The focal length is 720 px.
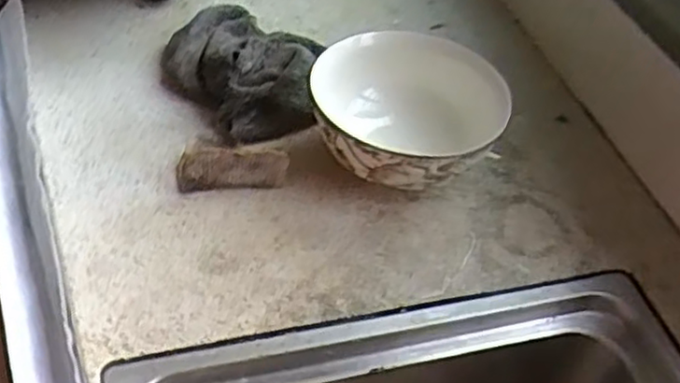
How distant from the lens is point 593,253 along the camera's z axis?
2.091 ft

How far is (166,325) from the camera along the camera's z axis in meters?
0.525

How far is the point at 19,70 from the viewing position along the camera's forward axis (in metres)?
0.670

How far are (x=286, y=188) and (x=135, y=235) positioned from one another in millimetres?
133

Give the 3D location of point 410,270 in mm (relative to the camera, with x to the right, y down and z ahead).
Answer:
(58, 65, 593)

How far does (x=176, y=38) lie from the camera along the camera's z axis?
758 millimetres

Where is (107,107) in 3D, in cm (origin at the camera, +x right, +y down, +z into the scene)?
(-22.6, -8.1, 70.3)

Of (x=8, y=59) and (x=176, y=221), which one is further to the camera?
(x=8, y=59)

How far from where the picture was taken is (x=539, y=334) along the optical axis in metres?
0.589

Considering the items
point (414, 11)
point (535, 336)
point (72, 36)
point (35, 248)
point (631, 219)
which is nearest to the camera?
point (35, 248)

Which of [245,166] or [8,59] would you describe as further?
[8,59]

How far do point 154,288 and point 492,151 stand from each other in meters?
0.356

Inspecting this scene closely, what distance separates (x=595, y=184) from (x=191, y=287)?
1.296ft

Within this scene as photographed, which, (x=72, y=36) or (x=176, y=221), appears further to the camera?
(x=72, y=36)

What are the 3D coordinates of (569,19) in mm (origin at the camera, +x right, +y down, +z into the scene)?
(288, -216, 906)

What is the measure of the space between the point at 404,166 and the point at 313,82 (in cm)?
13.5

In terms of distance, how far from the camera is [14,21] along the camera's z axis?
27.78 inches

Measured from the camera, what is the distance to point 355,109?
68.2 cm

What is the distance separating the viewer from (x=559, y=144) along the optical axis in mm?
746

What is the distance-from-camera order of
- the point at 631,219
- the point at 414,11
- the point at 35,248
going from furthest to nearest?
the point at 414,11 → the point at 631,219 → the point at 35,248

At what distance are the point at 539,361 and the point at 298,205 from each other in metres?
0.241

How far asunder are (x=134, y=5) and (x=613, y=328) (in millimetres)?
612

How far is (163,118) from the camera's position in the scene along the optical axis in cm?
70.6
